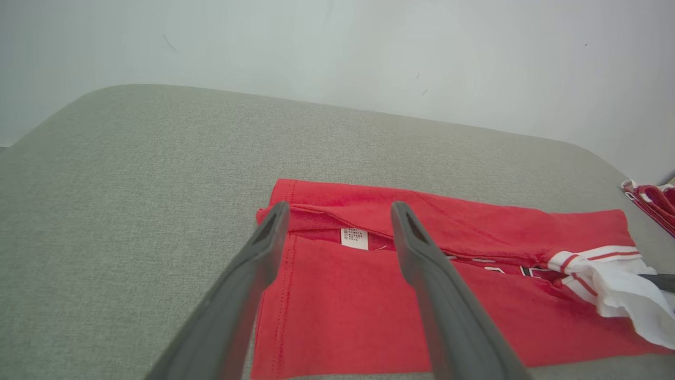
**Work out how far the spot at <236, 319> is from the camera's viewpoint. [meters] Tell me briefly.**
The range from the camera to the spot at <236, 319> is 0.063 m.

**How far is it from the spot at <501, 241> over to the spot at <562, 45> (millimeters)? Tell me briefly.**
Straight-line distance, the spot at <501, 241> to the spot at <562, 45>: 650 mm.

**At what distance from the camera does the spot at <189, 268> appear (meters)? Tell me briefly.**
Relative to the camera, the spot at <189, 268> sits at a depth of 0.189 m.

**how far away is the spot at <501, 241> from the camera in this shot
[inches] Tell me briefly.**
The range from the camera to the spot at <501, 241> is 10.0 in.

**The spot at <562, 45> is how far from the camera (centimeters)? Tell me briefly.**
The z-distance from the camera to the spot at <562, 45> is 59.7 cm.

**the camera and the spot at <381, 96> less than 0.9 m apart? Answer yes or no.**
yes

